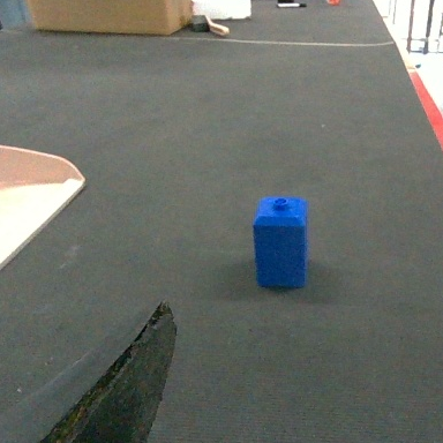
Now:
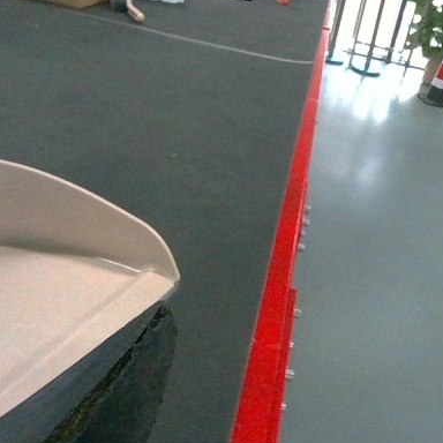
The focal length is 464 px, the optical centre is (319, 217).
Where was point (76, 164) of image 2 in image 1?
[246, 142]
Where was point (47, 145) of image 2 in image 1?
[214, 132]
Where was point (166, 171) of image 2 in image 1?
[324, 137]
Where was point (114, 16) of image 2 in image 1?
[201, 35]
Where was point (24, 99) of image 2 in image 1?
[172, 103]
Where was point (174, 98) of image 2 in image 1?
[293, 85]
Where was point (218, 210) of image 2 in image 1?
[389, 159]
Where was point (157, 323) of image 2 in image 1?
on the gripper
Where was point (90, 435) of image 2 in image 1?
on the gripper
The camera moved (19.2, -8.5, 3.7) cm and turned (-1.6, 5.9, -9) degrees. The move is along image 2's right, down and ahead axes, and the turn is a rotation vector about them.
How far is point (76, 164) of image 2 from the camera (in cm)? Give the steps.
Match in image 1: (246, 142)
Lens distortion: small
With the camera's turn undone = (246, 142) rotated by (1.6, -5.9, 9) degrees = (210, 112)
Disparity in x = 210 - 76 = 134 px
Pixels from centre = 210 - 319 = -109 px
Depth = (focal length * move right - pixels from centre * move ahead) / disparity = (464 * 19.2 - (-109) * 3.7) / 134 = (8908.8 - (-403.3)) / 134 = 9312.1 / 134 = 69.5 cm
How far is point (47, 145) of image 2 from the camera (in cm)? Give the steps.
Match in image 1: (214, 132)
Lens distortion: small
With the camera's turn undone = (214, 132) rotated by (1.6, -5.9, 9) degrees = (178, 96)
Disparity in x = 178 - 47 = 131 px
Pixels from centre = 178 - 319 = -141 px
Depth = (focal length * move right - pixels from centre * move ahead) / disparity = (464 * 19.2 - (-141) * 3.7) / 131 = (8908.8 - (-521.7)) / 131 = 9430.5 / 131 = 72.0 cm
